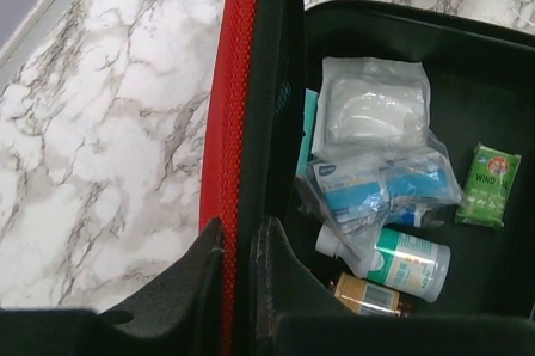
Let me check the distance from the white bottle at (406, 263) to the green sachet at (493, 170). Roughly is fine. about 10 cm
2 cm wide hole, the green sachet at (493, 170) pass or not no
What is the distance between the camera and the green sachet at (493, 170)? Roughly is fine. about 37 cm
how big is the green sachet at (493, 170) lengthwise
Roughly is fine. about 6 cm
